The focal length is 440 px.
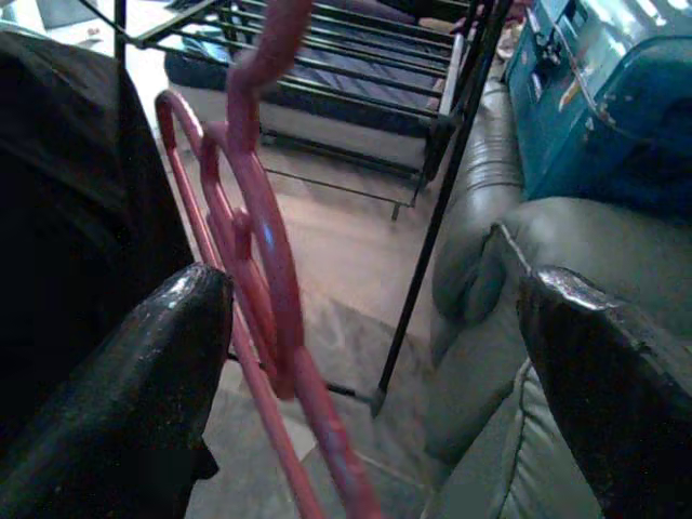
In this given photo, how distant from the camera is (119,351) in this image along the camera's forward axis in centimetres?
6.5

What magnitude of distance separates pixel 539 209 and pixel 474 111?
6.16 inches

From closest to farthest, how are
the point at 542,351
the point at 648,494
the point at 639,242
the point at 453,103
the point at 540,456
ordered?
the point at 648,494, the point at 542,351, the point at 540,456, the point at 639,242, the point at 453,103

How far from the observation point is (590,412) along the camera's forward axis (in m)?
0.07

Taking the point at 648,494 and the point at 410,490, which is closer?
the point at 648,494

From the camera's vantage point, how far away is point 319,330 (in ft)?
3.04

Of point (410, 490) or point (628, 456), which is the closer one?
point (628, 456)

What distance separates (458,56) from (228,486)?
78.4 centimetres

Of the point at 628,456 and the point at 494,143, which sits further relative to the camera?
the point at 494,143

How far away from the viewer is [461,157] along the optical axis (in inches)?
23.00

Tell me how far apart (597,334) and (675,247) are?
43.4cm

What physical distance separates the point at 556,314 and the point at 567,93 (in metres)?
0.54

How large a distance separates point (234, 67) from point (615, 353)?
104mm

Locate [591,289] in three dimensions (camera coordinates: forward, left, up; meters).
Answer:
(0.082, -0.046, -0.007)

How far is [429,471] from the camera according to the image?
0.77m

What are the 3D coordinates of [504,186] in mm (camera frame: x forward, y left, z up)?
(642, -228, 98)

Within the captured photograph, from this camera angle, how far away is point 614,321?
70 mm

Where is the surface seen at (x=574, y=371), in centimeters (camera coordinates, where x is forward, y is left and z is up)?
(7.8, -4.0, -2.1)

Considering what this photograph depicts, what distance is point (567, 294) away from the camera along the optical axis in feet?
0.27

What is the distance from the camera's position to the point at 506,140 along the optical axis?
0.73 m

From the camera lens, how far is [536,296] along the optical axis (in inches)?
3.54

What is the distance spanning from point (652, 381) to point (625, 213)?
456mm

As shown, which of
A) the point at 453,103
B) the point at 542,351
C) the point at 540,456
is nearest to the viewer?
the point at 542,351
